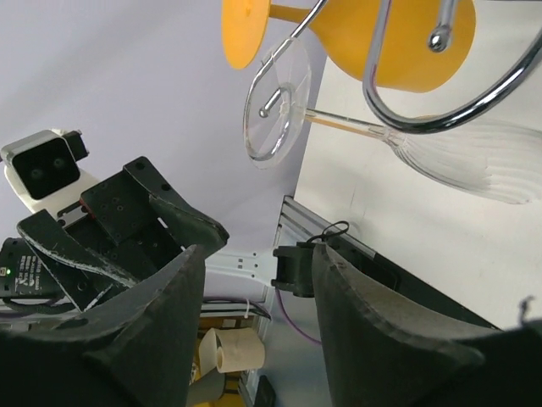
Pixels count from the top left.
The range offset of the spot at column 207, row 157 beyond the spot at column 500, row 69 is 35.3 cm.
Looking at the spot at column 59, row 82 and the spot at column 455, row 307, the camera sits closer to the spot at column 455, row 307.
Looking through the camera, the spot at column 343, row 322 is about 9.4 cm away.
In this photo, of the spot at column 421, row 301 and the spot at column 393, row 84, the more distant one is the spot at column 421, row 301.
The actual distance between the spot at column 393, row 84 and the spot at column 59, row 82 is close to 60.5 cm.
The spot at column 207, row 157 lies at a distance from the spot at column 421, row 301 of about 50.3 cm.
